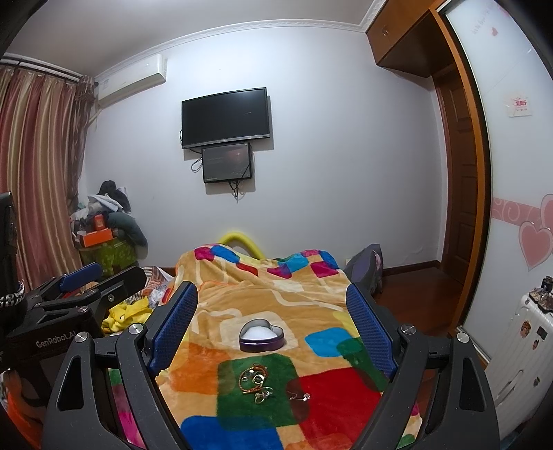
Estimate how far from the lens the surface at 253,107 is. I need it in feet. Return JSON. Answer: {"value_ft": 4.8}
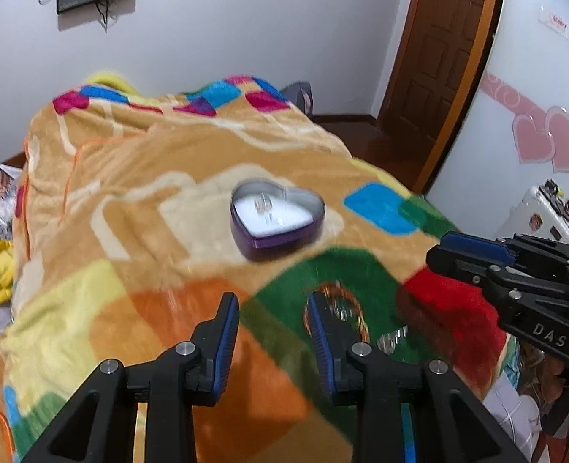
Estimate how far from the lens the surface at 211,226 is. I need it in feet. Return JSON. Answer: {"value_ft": 0.9}
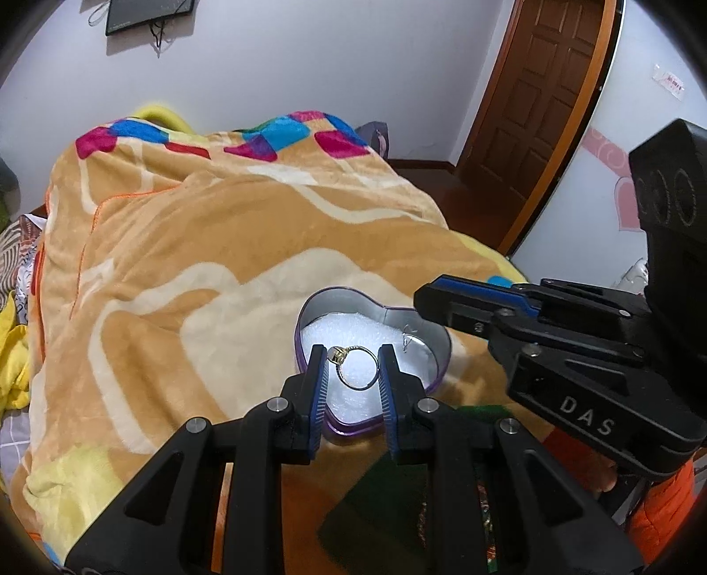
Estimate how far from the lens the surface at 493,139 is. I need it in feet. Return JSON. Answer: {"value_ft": 5.1}
